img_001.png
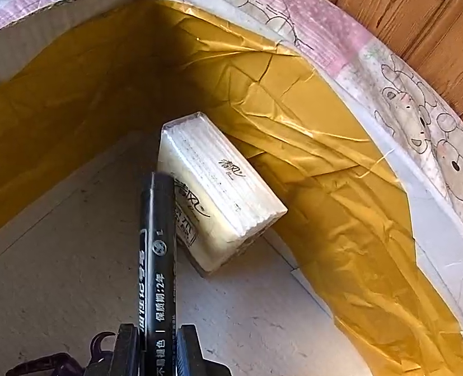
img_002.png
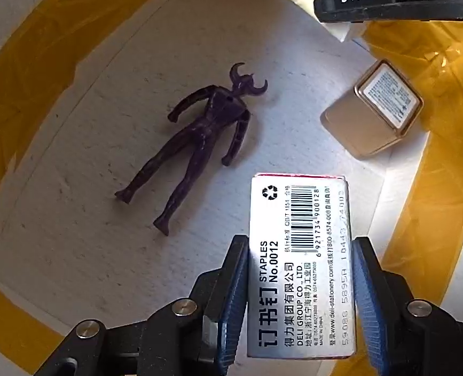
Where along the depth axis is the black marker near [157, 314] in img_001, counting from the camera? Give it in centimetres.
About 10.5 centimeters.

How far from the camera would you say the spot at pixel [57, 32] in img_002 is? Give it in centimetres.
That's 13.0 centimeters.

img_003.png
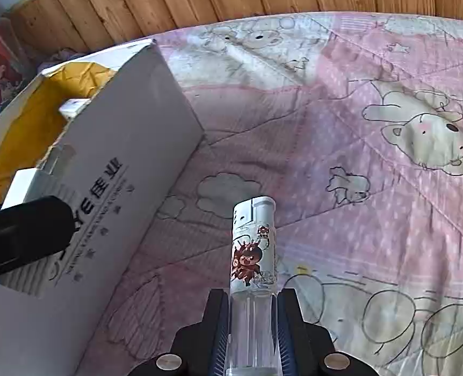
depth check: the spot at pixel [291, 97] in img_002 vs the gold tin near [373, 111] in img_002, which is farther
I think the spot at pixel [291, 97] in img_002.

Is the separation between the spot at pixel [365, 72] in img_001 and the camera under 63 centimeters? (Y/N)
Y

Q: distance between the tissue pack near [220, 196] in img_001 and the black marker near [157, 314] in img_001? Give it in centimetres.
About 4.8 centimeters.

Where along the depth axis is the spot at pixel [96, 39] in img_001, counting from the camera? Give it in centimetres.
12.1 centimeters, roughly.

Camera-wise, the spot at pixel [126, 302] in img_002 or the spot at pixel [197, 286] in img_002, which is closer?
The spot at pixel [197, 286] in img_002 is nearer.

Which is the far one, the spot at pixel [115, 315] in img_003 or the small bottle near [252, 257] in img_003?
It's the spot at pixel [115, 315] in img_003.

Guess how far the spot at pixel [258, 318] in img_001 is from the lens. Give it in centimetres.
Approximately 18.4 centimeters.

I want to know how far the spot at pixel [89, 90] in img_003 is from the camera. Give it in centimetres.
That's 36.3 centimeters.

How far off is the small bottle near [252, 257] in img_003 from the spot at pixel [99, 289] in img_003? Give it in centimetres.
About 17.3 centimeters, straight-line.

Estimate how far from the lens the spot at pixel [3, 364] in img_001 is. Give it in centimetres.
Maybe 13.7 centimeters.

